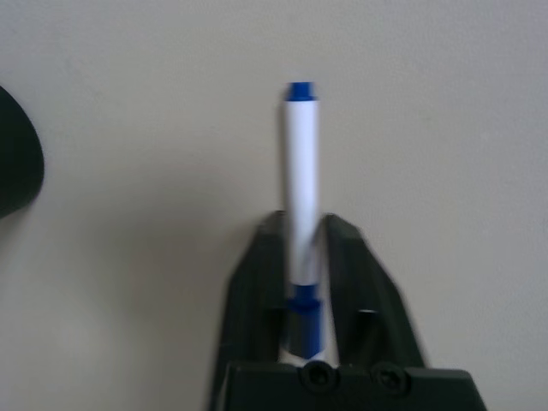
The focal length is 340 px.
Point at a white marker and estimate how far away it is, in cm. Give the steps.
Position in the image: (300, 184)
Edges: (286, 221), (318, 220)
Apparent size = sqrt((318 - 286)**2 + (221 - 220)**2) = 32 px
Actual size ~ 1.2 cm
Distance from the camera = focal length * actual size / apparent size = 340 * 1.2 / 32 = 12.8 cm
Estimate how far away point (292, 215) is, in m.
0.123
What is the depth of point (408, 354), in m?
0.069
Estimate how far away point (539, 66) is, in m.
0.101
